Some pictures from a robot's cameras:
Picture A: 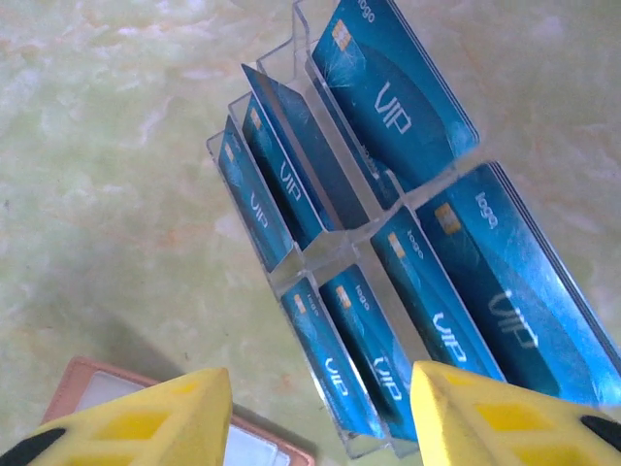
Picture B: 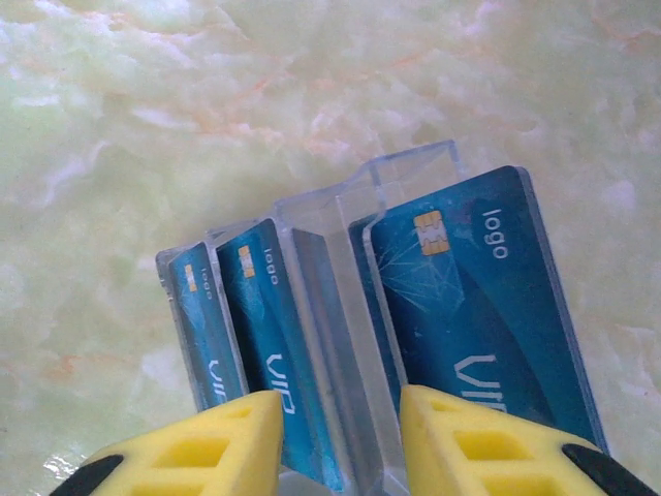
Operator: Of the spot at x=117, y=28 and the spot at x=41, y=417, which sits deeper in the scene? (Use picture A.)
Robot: spot at x=117, y=28
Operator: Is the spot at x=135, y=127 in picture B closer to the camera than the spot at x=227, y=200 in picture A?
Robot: yes
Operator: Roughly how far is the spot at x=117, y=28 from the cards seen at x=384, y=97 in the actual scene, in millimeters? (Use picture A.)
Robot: 250
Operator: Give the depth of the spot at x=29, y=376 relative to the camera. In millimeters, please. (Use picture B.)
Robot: 176
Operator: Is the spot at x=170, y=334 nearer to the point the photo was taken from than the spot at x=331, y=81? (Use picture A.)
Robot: no
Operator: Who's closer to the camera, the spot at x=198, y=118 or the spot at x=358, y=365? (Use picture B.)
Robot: spot at x=358, y=365
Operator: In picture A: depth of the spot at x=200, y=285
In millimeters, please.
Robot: 251
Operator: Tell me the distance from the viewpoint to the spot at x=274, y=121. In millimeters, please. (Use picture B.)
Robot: 198
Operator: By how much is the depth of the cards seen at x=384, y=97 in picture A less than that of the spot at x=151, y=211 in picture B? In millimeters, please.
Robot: 32
